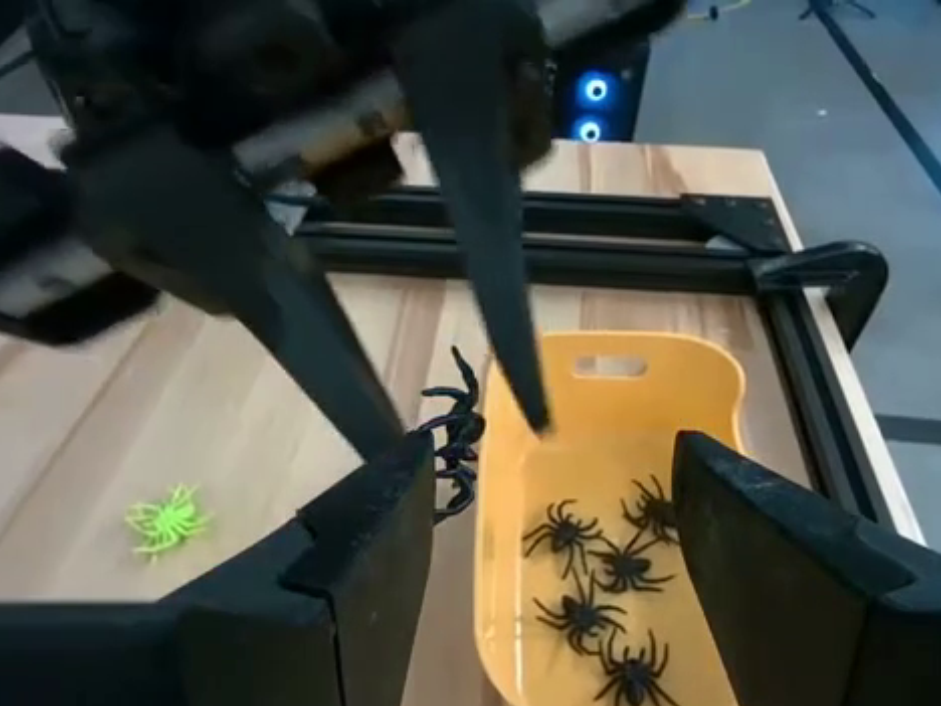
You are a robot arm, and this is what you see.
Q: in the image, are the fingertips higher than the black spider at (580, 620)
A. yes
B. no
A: A
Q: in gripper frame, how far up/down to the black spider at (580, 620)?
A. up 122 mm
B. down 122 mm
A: B
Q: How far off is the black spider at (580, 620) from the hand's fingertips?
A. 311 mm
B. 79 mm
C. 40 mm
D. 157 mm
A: D
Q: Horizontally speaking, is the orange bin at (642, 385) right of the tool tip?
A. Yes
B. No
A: A
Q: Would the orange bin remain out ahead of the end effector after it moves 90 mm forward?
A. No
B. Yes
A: B
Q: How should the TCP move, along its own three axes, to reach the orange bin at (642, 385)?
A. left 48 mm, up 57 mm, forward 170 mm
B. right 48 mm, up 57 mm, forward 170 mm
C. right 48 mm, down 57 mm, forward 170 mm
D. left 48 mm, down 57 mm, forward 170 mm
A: C
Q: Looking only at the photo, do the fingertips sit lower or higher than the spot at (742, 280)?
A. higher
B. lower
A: B
